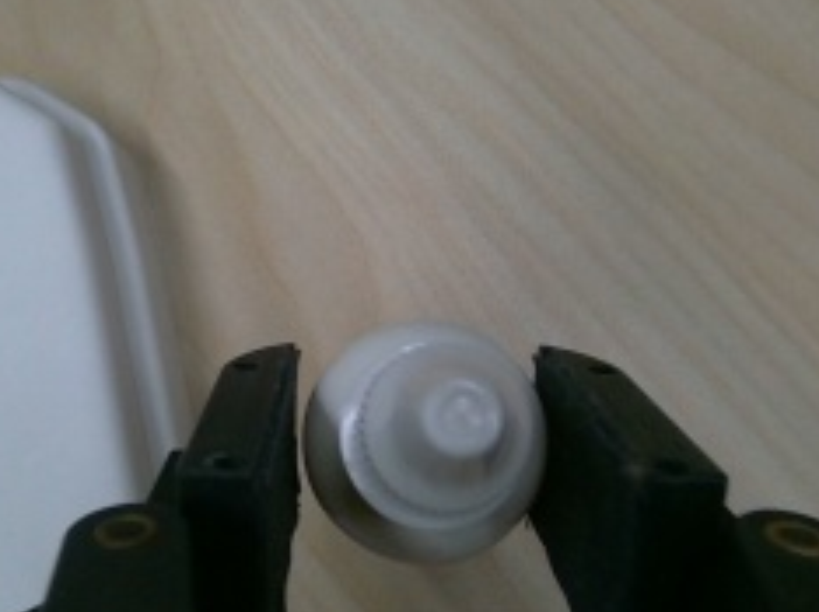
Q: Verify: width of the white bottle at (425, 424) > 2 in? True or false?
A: False
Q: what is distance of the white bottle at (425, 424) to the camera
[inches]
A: 3.3
